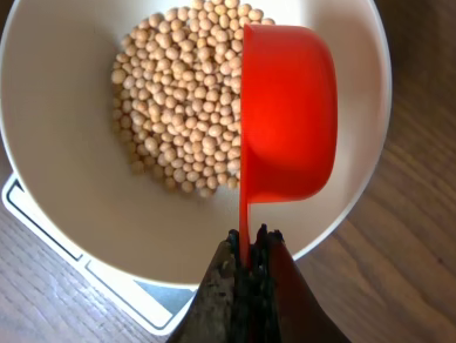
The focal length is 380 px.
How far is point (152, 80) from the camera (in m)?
0.22
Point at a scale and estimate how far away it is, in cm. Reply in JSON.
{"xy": [156, 303], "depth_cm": 25.5}
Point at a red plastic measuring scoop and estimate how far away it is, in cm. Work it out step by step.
Location: (288, 94)
Edges: (241, 145), (334, 147)
Apparent size = √((334 - 241)² + (147 - 145)²) = 93 px
Actual size ≈ 2.4 cm
Depth = focal length · actual size / apparent size = 380 · 2.4 / 93 = 9.8 cm
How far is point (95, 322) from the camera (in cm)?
27.6
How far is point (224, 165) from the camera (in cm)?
21.4
